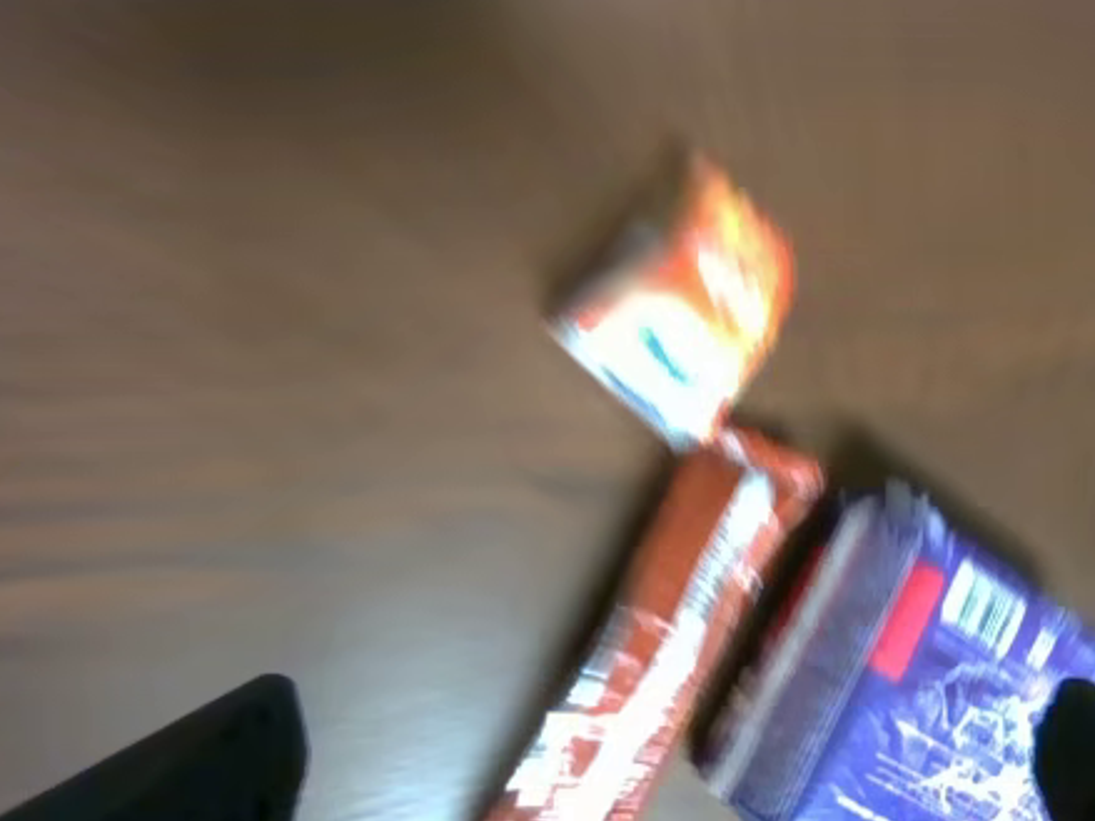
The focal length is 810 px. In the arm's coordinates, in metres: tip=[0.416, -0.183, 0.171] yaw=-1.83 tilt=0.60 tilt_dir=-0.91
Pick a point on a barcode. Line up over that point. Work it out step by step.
Barcode: at (984, 607)
Spot straight below the gripper: (446, 548)
Error right in the picture ≈ 0.165 m
Error up in the picture ≈ -0.018 m
Picture right, in the arm's axes = (cos(yaw), sin(yaw)) = (cos(-1.83), sin(-1.83)) = (-0.256, -0.967)
Picture up, in the arm's axes = (-sin(yaw), cos(yaw)) = (0.967, -0.256)
Move = error right × picture right + error up × picture up = 0.165 × (-0.256, -0.967) + (-0.018) × (0.967, -0.256) = (-0.060, -0.155) m
Target = tip + move = (0.416, -0.183) + (-0.060, -0.155) = (0.356, -0.338) m
Distance to move = √((-0.060)² + (-0.155)²) = 0.166 m
Lined up to begin with (within 0.02 m)? 0.166 ≥ 0.02, so no
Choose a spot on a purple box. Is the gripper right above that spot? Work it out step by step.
Purple box: at (871, 739)
Spot straight below the gripper: (446, 548)
Error right in the picture ≈ 0.122 m
Error up in the picture ≈ -0.057 m
Picture right, in the arm's axes = (cos(yaw), sin(yaw)) = (cos(-1.83), sin(-1.83)) = (-0.256, -0.967)
Picture up, in the arm's axes = (-sin(yaw), cos(yaw)) = (0.967, -0.256)
Move = error right × picture right + error up × picture up = 0.122 × (-0.256, -0.967) + (-0.057) × (0.967, -0.256) = (-0.086, -0.103) m
Target = tip + move = (0.416, -0.183) + (-0.086, -0.103) = (0.330, -0.286) m
Distance to move = √((-0.086)² + (-0.103)²) = 0.134 m
Lined up (within 0.02 m)? 0.134 ≥ 0.02, so no
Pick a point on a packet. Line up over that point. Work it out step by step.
Packet: at (667, 325)
Spot straight below the gripper: (446, 548)
Error right in the picture ≈ 0.058 m
Error up in the picture ≈ 0.069 m
Picture right, in the arm's axes = (cos(yaw), sin(yaw)) = (cos(-1.83), sin(-1.83)) = (-0.256, -0.967)
Picture up, in the arm's axes = (-sin(yaw), cos(yaw)) = (0.967, -0.256)
Move = error right × picture right + error up × picture up = 0.058 × (-0.256, -0.967) + 0.069 × (0.967, -0.256) = (0.052, -0.074) m
Target = tip + move = (0.416, -0.183) + (0.052, -0.074) = (0.468, -0.257) m
Distance to move = √(0.052² + (-0.074)²) = 0.090 m
Lined up to begin with (within 0.02 m)? 0.090 ≥ 0.02, so no
